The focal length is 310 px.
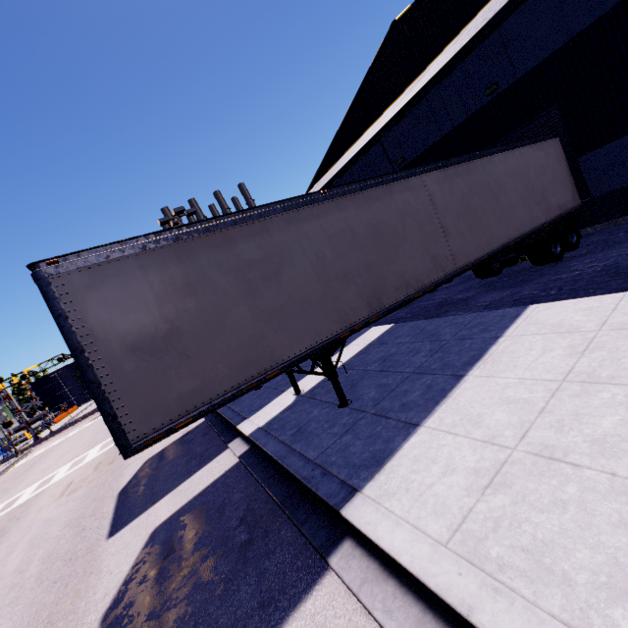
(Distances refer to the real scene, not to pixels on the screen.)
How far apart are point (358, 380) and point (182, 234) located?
15.0 feet

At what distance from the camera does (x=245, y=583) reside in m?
3.68

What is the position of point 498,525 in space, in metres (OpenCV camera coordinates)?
(1.54, 1.76, 2.61)

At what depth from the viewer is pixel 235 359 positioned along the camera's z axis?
5.07 m

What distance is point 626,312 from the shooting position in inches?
175

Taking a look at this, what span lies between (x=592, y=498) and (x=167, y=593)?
4.99 m

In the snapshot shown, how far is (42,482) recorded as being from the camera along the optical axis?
15180 millimetres

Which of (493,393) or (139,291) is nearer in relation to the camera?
(493,393)

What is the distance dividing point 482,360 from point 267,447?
4.16 meters

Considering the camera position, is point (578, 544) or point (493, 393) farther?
point (493, 393)

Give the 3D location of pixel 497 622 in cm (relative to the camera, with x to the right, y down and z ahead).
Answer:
(118, 199, 203)

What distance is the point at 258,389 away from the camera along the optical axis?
10312mm

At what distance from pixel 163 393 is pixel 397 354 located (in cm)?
489

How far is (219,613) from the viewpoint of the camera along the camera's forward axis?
3471 millimetres

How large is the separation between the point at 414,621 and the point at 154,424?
3737 millimetres

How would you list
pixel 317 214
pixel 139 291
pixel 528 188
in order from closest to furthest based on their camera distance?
pixel 139 291 < pixel 317 214 < pixel 528 188

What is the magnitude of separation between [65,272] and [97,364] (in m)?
1.30

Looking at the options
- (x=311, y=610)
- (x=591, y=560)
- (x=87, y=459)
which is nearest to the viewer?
(x=591, y=560)

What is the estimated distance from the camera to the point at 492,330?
19.7 feet

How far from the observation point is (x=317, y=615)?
2930mm

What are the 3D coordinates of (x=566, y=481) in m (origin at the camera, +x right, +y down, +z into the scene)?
(2.15, 1.42, 2.67)

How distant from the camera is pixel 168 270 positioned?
15.7 ft
